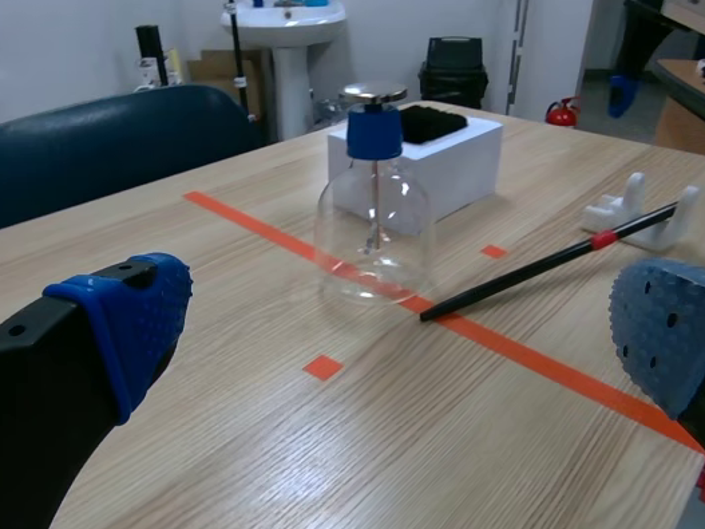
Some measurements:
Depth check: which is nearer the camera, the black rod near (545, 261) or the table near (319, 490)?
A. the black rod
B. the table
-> B.
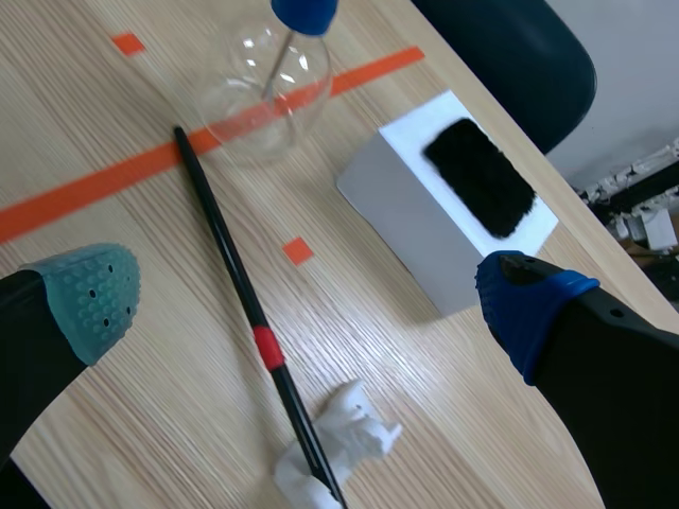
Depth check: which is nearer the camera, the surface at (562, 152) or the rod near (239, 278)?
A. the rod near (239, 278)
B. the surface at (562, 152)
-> A.
